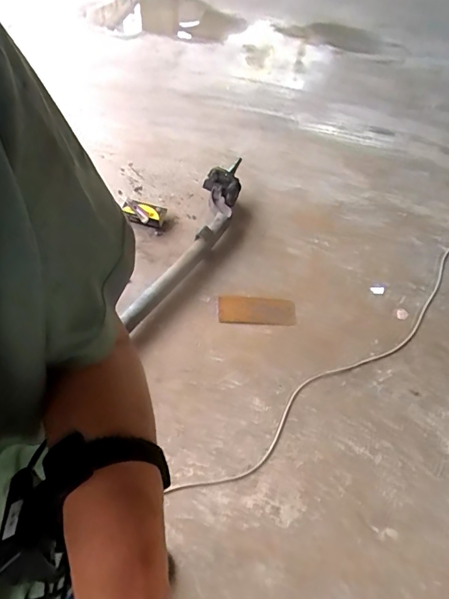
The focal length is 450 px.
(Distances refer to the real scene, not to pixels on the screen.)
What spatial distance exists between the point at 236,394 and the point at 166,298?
0.43m

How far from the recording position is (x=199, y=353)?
1.52m

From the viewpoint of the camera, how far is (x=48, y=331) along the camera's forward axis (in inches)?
10.54

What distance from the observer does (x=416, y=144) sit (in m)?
2.24

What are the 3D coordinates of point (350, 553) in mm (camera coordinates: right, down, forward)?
(354, 715, 1252)

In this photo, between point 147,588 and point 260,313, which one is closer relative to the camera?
point 147,588

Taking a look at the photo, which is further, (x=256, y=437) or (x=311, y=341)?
(x=311, y=341)

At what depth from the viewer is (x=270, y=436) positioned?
142.1cm

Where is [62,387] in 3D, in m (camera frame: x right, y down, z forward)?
(-0.118, 0.064, 0.324)

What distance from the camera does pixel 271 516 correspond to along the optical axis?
1287 millimetres

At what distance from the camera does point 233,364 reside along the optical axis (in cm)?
150.2

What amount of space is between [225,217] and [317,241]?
39.6 centimetres

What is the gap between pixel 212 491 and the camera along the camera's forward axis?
51.00 inches

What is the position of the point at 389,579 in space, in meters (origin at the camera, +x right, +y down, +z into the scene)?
(0.451, 0.765, 1.216)

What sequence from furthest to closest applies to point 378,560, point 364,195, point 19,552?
point 364,195, point 378,560, point 19,552

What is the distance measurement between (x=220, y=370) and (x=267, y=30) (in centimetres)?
163.0

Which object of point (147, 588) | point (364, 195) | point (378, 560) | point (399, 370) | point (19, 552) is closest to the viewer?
point (147, 588)

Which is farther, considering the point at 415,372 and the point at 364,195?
the point at 364,195

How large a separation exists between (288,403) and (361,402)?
0.26 metres

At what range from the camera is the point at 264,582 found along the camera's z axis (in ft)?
4.01

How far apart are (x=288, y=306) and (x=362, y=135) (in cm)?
115.1

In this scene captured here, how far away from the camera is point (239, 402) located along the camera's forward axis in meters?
1.46

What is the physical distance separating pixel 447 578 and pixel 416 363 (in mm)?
656
